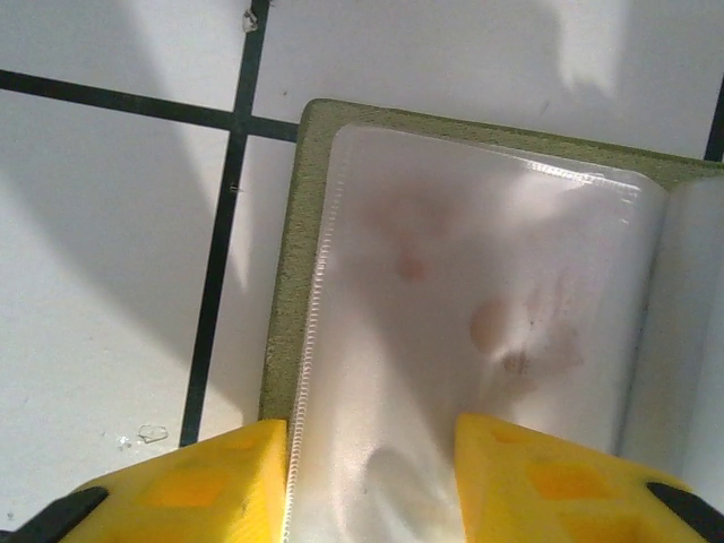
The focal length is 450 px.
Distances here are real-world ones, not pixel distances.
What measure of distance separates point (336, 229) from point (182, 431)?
2.21 inches

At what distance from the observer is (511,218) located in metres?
0.091

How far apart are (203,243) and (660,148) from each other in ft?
0.325

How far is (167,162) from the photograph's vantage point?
0.094 m

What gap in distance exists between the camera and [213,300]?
3.79 inches

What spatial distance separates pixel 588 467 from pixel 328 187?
0.067 meters

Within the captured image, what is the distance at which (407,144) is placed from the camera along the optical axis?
89mm

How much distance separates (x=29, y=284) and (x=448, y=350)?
0.091m

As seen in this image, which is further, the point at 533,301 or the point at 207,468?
the point at 533,301

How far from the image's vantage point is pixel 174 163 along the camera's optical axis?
3.72 inches

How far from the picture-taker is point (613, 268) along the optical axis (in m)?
0.093

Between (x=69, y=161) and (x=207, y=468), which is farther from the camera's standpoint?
(x=69, y=161)

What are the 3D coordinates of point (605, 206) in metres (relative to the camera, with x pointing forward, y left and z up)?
(0.091, -0.050, 0.014)

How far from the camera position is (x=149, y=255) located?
96 millimetres

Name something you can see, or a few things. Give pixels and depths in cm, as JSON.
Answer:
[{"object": "card holder", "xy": [475, 260], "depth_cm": 9.2}]

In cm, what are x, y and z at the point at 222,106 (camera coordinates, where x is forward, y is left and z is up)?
(9.4, 2.9, 3.6)

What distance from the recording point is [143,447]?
0.098 m
